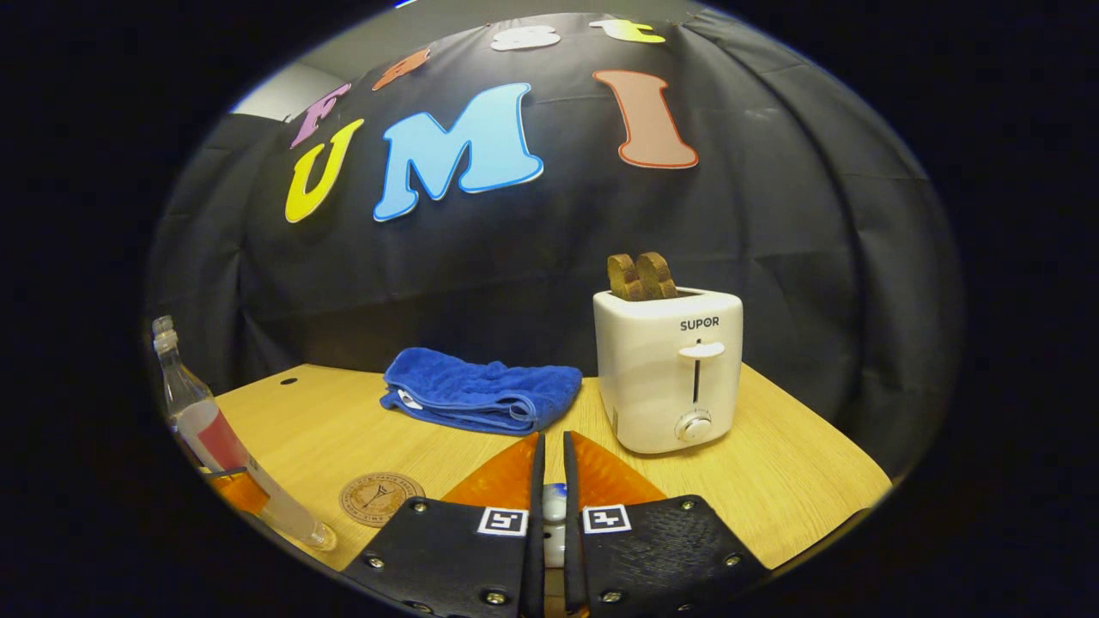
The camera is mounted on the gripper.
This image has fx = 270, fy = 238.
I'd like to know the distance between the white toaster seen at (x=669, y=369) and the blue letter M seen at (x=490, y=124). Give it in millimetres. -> 530 millimetres.
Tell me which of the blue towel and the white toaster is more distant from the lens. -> The blue towel.
